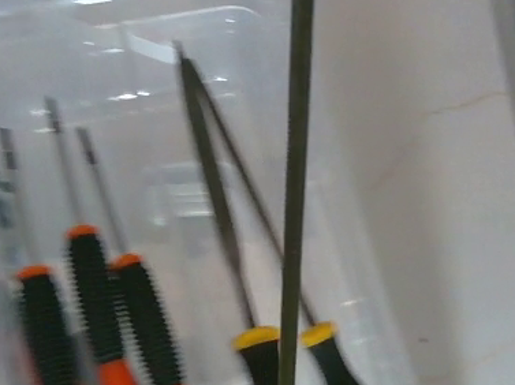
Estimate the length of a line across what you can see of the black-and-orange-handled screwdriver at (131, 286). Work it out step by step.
Real span ≈ 1.3 cm
Opposite edges: (116, 292), (152, 278)
Apparent span = √((152 − 116)² + (292 − 278)²) = 39 px
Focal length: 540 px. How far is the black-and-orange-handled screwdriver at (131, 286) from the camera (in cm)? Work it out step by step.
Distance = focal length × real span ÷ apparent span = 540 × 1.3 ÷ 39 = 18.0 cm
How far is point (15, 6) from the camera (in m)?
0.31
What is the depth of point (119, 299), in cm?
17.7
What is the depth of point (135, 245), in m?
0.29
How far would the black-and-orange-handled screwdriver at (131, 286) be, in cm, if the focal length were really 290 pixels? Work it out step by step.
Distance = focal length × real span ÷ apparent span = 290 × 1.3 ÷ 39 = 9.7 cm
